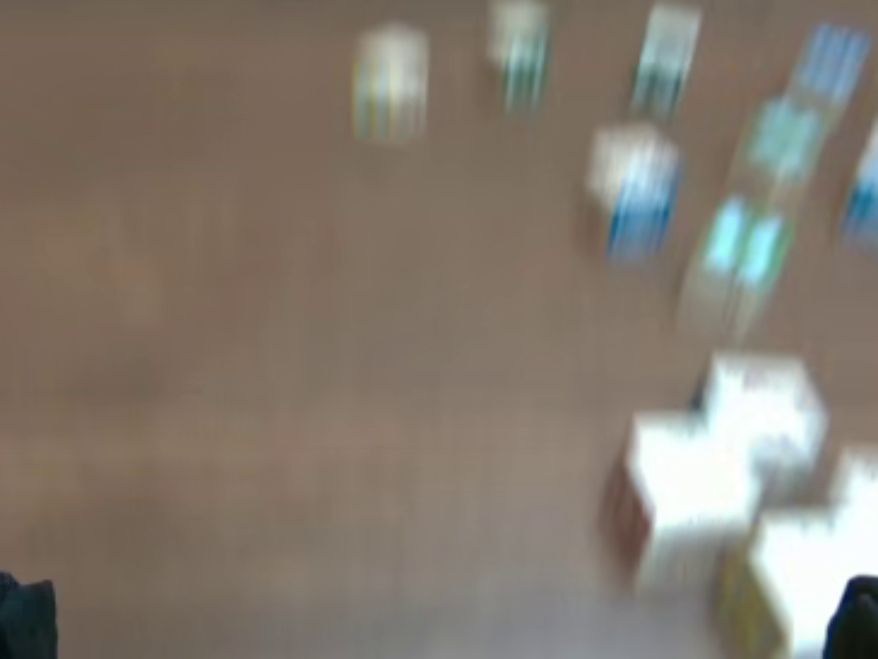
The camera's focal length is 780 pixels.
Left or right of the claw is the block near (684, 499)? Reply in plain English.
=> Right for the block near (684, 499).
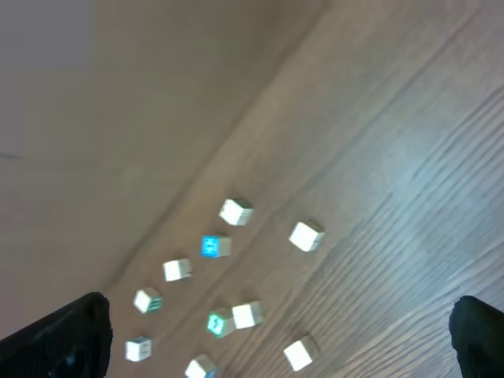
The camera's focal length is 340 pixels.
Left or right of the claw is the block near (309, 232)? Reply in plain English.
=> Right for the block near (309, 232).
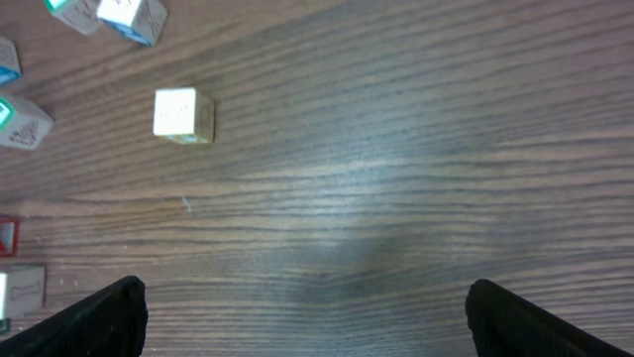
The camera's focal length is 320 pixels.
Left or right of the claw is the block near (183, 108)? Reply in plain English.
=> Left for the block near (183, 108).
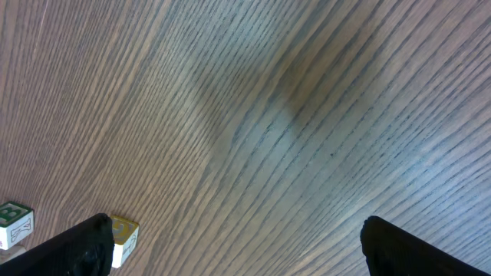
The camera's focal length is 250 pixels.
Left or right of the claw is the block near (16, 214)? Reply in plain English.
=> Left for the block near (16, 214).
